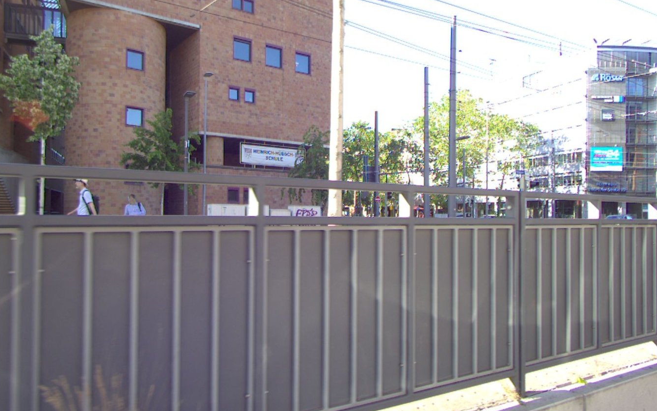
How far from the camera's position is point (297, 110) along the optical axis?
3558cm

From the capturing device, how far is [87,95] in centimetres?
2713

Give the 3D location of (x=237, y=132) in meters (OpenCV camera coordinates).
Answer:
(-6.26, -4.78, 32.45)

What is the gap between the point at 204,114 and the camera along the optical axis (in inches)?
1217

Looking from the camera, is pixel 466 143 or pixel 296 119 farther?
pixel 466 143

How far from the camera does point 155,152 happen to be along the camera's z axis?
22512 millimetres

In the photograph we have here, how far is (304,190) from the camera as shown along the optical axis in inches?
1416

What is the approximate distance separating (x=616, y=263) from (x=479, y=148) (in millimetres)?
69196

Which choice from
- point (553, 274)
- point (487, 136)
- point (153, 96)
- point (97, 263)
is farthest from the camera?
point (487, 136)

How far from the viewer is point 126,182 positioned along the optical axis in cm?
2772

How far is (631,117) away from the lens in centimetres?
7289

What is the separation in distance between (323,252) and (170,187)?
77.1 ft

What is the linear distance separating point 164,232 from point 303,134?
16.3m

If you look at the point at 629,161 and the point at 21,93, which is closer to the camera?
the point at 21,93

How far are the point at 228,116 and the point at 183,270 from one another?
22.8 meters

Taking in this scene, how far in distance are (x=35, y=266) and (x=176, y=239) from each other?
503 centimetres

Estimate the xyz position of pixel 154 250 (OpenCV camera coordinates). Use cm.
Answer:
(-440, 108, 1184)

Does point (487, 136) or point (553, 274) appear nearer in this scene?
point (553, 274)

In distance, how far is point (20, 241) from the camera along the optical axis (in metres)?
11.8

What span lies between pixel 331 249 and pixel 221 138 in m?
22.4

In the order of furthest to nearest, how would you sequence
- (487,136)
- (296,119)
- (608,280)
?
(487,136) > (296,119) > (608,280)

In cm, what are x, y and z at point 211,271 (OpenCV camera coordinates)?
(-258, 139, 1042)

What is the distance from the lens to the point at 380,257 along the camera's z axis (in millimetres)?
14646
